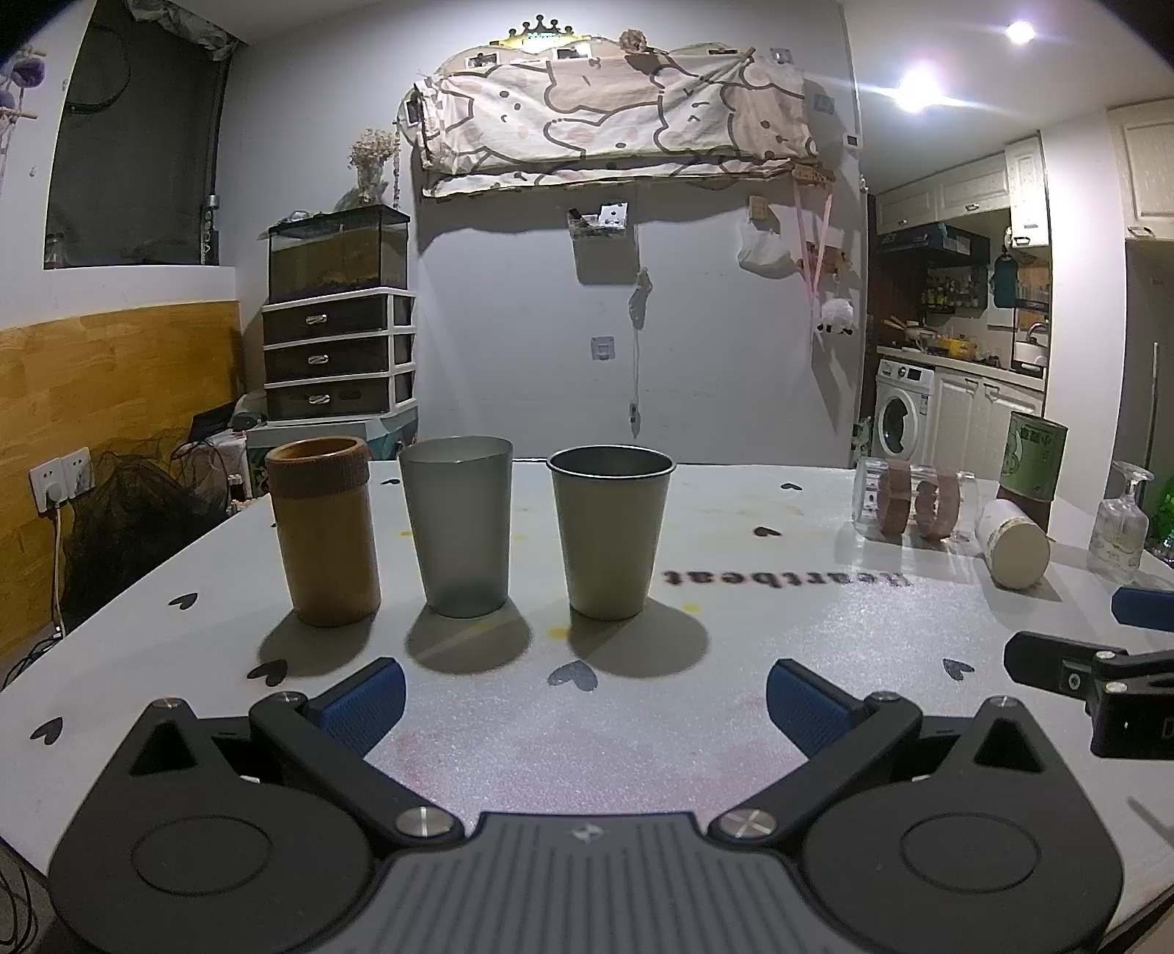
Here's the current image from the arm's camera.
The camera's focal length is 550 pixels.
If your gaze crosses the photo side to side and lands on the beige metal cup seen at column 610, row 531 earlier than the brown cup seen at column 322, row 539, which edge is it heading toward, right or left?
left

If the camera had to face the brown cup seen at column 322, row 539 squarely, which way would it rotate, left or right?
left

